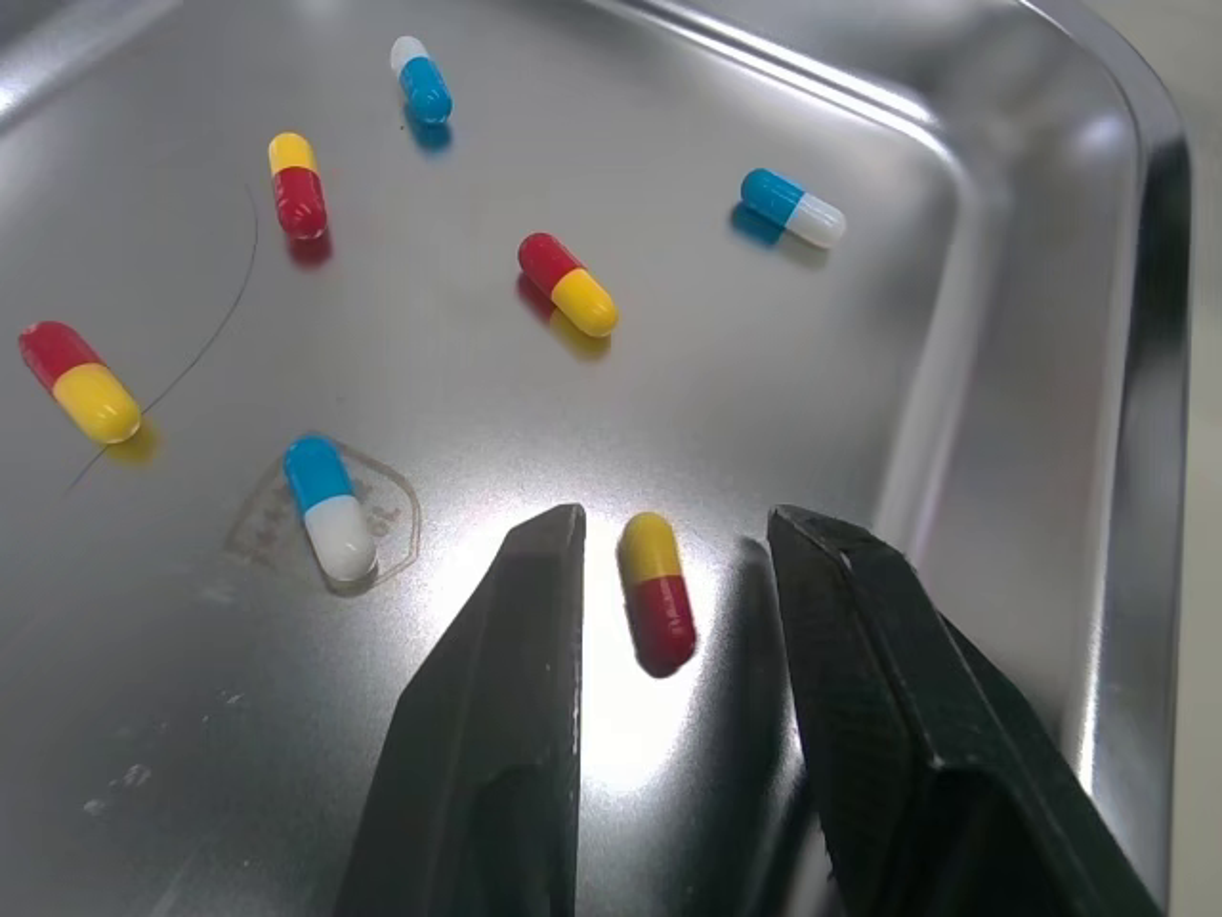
how big is the red-yellow capsule at (x=659, y=610) lengthwise
Tell me briefly.
Probably 0.8 in.
What's the depth to the rectangular steel tray at (x=957, y=383)? Tell me briefly.
Roughly 4.9 in.
What depth does the camera see the blue-white capsule at (x=770, y=191) at? Tell me briefly.
Around 5.2 in.
What depth does the camera see the small capsule at (x=58, y=354) at? Tell me briefly.
About 3.9 in from the camera.
Camera distance of the red-yellow capsule at (x=659, y=610)? Tell me briefly.
Around 3.8 in.
